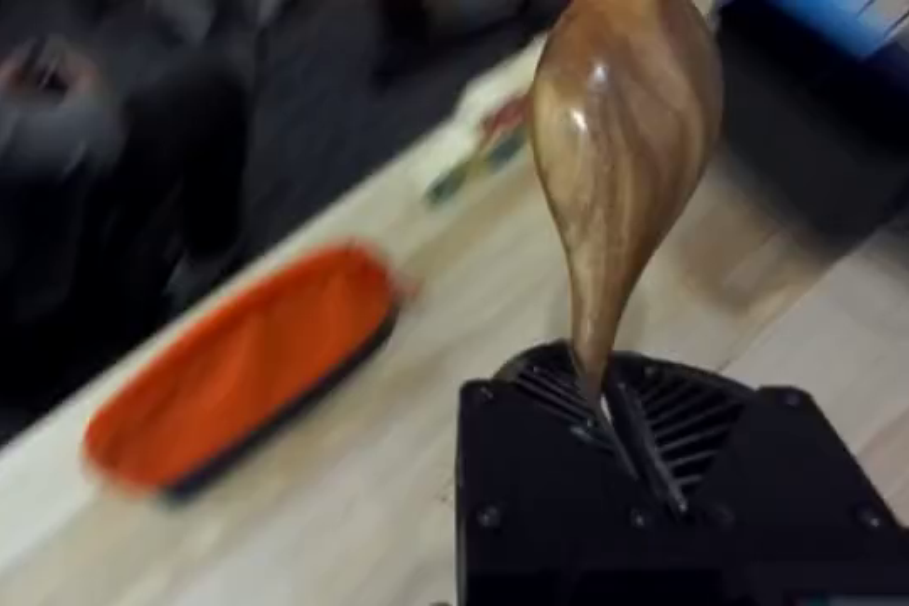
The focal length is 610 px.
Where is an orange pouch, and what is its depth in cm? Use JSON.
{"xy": [268, 352], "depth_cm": 41.9}
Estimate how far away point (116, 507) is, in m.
0.459
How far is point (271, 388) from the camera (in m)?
0.428
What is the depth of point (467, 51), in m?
1.815
